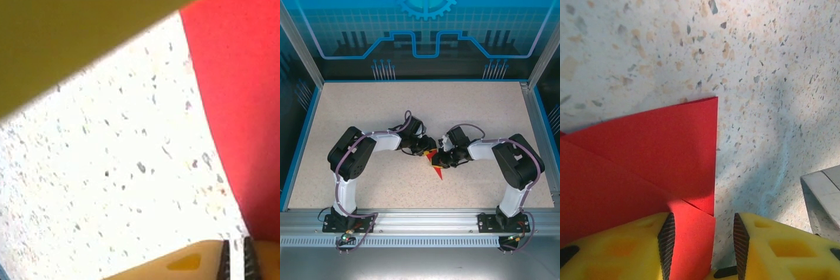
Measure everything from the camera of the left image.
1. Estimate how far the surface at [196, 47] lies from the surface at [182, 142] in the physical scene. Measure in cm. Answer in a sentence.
Between the surface at [182, 142] and the surface at [196, 47], the distance is 2.7 centimetres.
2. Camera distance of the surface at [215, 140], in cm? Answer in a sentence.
Along the camera's viewing axis, the surface at [215, 140] is 8.9 centimetres out.
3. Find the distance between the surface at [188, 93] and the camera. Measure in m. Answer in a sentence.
The estimated depth of the surface at [188, 93] from the camera is 0.096 metres.
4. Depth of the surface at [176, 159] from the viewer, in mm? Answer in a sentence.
The surface at [176, 159] is at a depth of 109 millimetres.
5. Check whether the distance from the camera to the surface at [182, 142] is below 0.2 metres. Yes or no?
Yes
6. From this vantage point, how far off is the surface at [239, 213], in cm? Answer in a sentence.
From the viewpoint of this photo, the surface at [239, 213] is 9.5 centimetres away.
